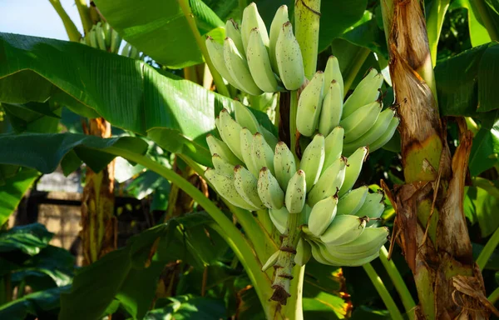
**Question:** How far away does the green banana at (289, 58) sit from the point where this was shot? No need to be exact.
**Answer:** 1.6 metres

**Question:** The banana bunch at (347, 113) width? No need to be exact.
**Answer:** 0.2 metres

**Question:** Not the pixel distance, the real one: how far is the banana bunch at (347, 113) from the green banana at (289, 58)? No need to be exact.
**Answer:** 0.2 metres

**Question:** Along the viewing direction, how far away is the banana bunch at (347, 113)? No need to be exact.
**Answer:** 1.7 metres

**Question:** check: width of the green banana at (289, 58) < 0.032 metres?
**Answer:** nope

